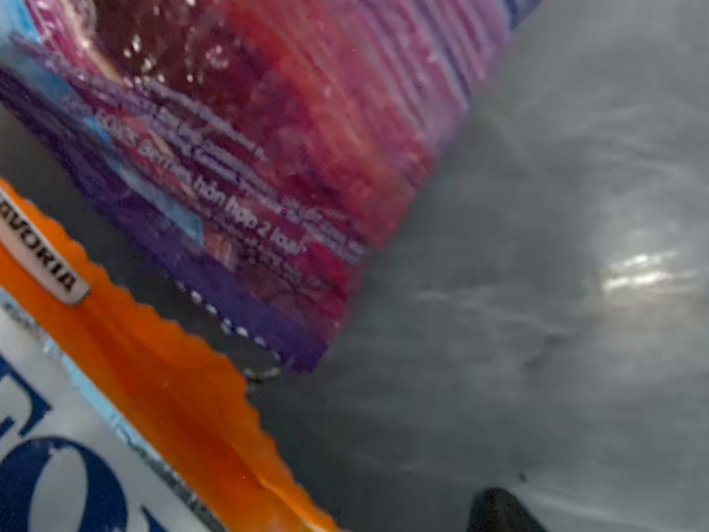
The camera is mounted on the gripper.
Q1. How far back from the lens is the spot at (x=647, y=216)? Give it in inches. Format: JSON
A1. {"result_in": 4.1}

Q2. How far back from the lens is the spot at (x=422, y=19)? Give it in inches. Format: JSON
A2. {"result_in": 3.0}

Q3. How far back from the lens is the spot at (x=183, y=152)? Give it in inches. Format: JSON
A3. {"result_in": 3.4}

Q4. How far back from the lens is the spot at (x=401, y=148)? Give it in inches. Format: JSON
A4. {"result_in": 3.4}

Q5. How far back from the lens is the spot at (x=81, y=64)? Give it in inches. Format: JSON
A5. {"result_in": 3.2}

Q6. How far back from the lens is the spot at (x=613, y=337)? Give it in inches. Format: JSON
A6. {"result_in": 4.4}

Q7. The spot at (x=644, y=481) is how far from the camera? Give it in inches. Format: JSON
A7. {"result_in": 4.7}

